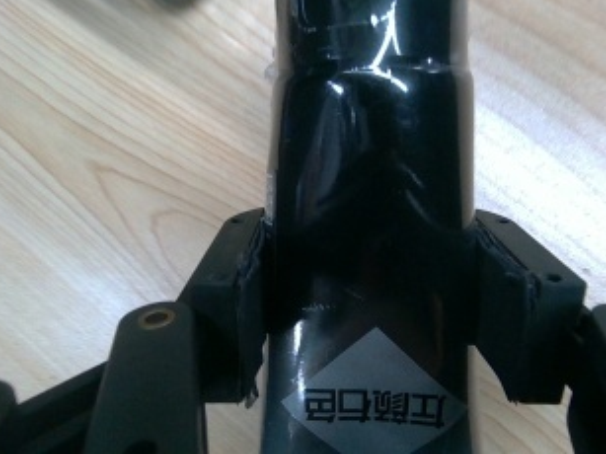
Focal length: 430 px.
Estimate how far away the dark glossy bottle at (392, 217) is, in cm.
8.3
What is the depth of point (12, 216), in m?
0.16
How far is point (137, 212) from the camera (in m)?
0.15
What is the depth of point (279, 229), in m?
0.08
